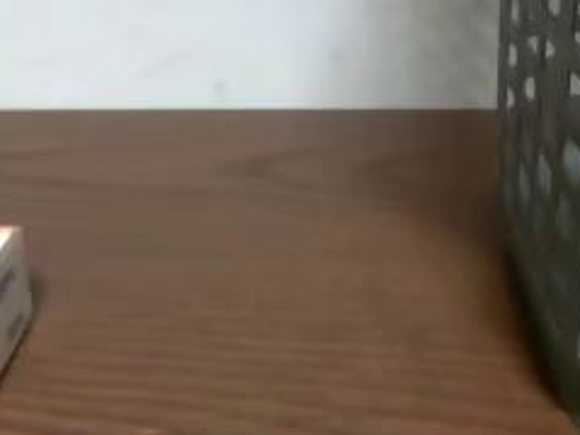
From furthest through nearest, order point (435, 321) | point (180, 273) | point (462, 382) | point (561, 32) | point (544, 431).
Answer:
point (180, 273) → point (435, 321) → point (462, 382) → point (544, 431) → point (561, 32)

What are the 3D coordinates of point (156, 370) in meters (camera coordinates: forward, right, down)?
(0.363, -0.063, 0.071)

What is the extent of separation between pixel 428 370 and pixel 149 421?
12.9cm

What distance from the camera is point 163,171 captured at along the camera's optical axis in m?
0.534

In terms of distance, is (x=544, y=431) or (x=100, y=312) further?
(x=100, y=312)

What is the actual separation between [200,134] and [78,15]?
0.130 meters

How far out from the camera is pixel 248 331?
1.273 ft

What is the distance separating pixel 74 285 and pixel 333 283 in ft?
0.460

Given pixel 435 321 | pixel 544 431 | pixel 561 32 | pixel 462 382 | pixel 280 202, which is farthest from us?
pixel 280 202

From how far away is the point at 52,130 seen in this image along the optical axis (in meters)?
0.594

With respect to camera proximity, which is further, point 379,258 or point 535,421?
point 379,258

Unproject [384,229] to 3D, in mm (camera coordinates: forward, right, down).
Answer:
(470, 55, 8)

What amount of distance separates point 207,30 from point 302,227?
0.665 feet

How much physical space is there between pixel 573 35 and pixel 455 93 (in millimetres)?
351

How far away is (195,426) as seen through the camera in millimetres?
332

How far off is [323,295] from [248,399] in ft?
0.281

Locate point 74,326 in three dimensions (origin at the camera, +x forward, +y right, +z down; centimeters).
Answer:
(39.0, -10.9, 5.5)

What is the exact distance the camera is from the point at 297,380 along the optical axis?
35.7cm

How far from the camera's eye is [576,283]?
29.3cm

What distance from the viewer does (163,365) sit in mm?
365

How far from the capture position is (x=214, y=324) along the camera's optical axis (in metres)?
0.392

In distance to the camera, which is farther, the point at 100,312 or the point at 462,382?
the point at 100,312

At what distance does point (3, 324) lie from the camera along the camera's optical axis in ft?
1.167
